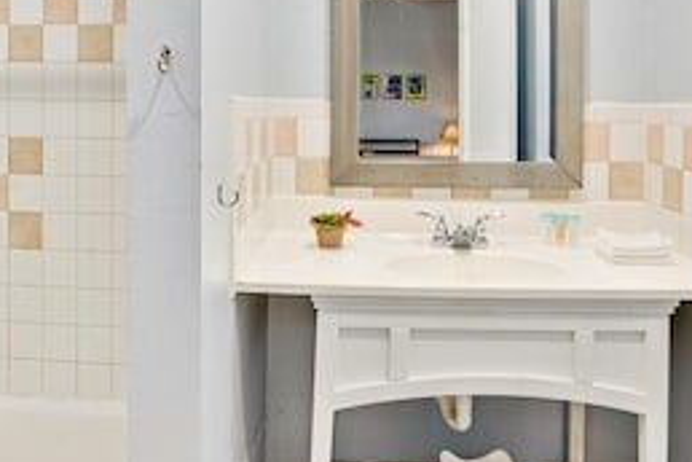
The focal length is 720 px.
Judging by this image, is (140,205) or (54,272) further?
(54,272)

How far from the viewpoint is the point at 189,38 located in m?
1.14

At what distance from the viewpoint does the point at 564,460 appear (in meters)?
2.16

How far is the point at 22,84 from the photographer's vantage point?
1.89 metres

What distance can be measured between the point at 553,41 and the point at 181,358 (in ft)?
4.35

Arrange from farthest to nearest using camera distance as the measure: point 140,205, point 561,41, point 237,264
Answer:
point 561,41, point 237,264, point 140,205

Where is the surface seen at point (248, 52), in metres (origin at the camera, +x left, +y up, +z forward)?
(0.22, 0.41, 1.58)

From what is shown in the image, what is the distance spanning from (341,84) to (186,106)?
2.89 feet

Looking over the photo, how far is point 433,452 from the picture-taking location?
2.16m

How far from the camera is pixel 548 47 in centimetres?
194

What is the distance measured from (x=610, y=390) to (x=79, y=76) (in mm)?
1495

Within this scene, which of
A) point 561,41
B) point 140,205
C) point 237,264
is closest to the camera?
point 140,205

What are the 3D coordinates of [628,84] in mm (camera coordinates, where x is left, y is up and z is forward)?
(-788, 417, 1966)

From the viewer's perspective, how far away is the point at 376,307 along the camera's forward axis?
1522 mm

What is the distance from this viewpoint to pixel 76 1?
6.04 ft

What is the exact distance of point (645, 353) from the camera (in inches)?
60.5

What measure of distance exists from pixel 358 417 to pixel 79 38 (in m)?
1.30

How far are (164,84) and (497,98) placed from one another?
1.11 m

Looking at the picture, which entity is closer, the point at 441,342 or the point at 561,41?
the point at 441,342

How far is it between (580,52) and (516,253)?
1.94 ft

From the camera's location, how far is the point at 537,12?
1935mm

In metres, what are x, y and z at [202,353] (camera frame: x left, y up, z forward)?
(0.24, -0.19, 1.25)
